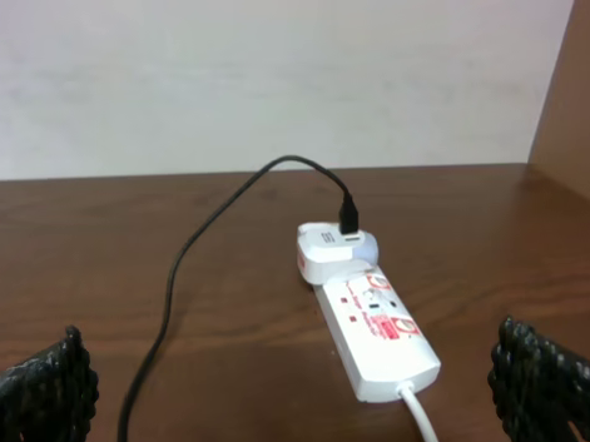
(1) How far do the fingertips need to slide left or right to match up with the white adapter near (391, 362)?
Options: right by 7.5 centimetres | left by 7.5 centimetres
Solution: right by 7.5 centimetres
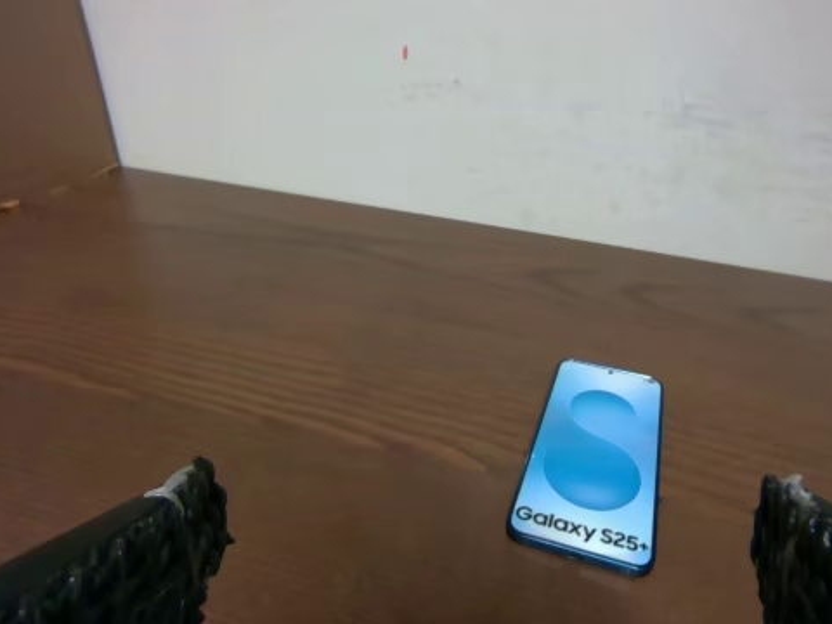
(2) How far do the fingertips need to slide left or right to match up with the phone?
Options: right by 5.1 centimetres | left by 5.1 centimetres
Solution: right by 5.1 centimetres
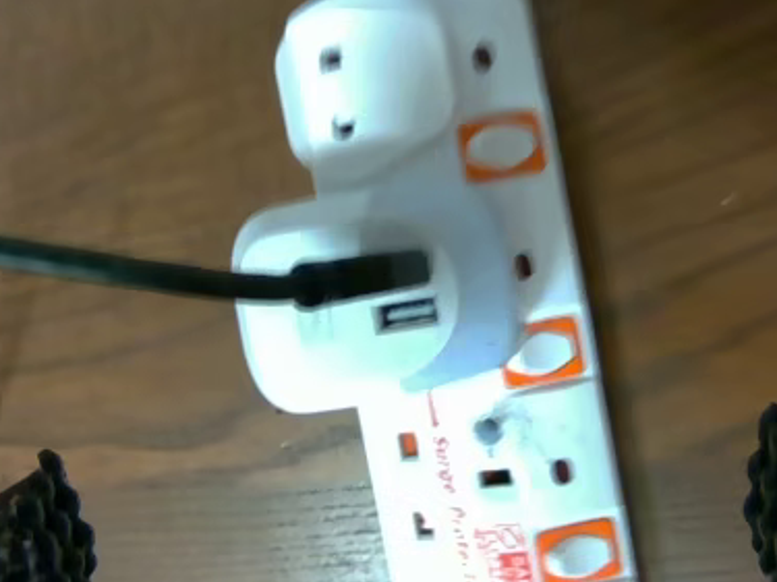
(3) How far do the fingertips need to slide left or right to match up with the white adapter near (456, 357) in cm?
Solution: right by 1.3 centimetres
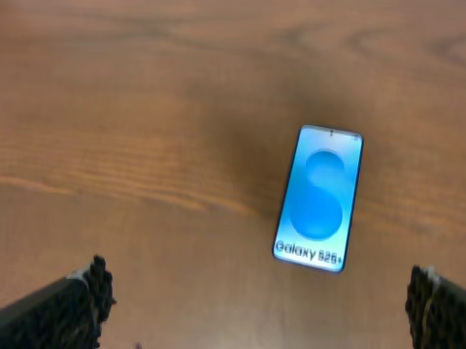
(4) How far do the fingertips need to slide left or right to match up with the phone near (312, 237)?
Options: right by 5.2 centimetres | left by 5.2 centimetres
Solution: right by 5.2 centimetres
